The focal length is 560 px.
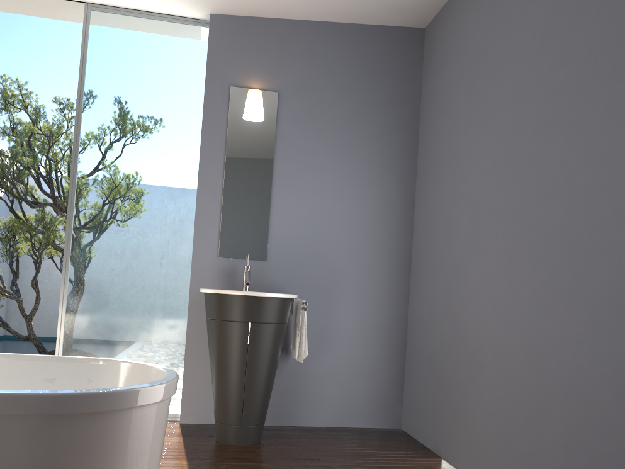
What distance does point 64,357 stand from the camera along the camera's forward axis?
2.36 m

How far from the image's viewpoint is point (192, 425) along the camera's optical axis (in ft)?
12.6

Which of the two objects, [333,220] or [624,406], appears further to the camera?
[333,220]

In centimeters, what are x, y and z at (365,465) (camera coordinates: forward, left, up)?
(318, -31, -135)

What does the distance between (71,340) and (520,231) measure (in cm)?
309

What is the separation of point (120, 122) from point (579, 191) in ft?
10.4

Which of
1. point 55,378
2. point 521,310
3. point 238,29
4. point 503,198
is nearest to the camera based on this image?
point 55,378

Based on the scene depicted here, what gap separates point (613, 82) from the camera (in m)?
2.29

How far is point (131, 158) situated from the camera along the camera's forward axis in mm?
4140

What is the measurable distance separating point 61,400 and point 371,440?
265 centimetres

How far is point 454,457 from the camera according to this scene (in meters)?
3.28

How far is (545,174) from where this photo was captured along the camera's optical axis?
105 inches

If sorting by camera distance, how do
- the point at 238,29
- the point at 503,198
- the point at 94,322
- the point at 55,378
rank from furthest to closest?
the point at 238,29 > the point at 94,322 > the point at 503,198 > the point at 55,378

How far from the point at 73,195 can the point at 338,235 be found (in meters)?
1.95

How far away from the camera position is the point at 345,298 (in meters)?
4.21

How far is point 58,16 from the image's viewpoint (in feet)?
14.5

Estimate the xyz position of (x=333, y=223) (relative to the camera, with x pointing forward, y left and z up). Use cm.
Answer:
(425, -16, 8)

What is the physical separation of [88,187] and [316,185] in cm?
166

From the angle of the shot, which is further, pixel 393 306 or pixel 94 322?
pixel 393 306

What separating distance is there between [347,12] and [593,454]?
3.40 meters

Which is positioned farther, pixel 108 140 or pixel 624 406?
pixel 108 140

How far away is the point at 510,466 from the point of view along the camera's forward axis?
2.69m

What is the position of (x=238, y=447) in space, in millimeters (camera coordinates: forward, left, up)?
(3372, 462, -1325)
